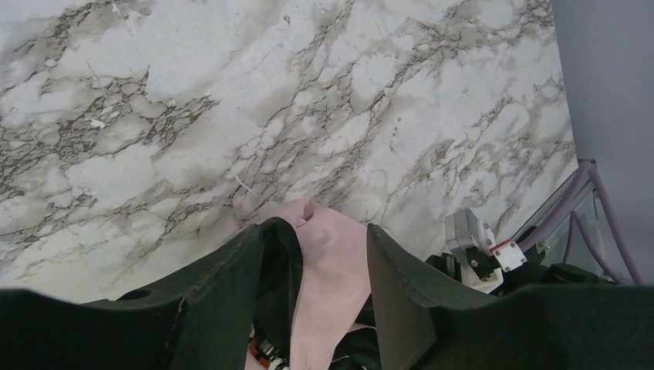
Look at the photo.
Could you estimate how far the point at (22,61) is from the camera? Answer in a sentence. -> I'd say 223 mm.
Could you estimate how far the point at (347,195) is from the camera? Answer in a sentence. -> I'd say 370 mm.
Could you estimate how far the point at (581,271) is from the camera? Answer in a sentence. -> I'd say 454 mm.
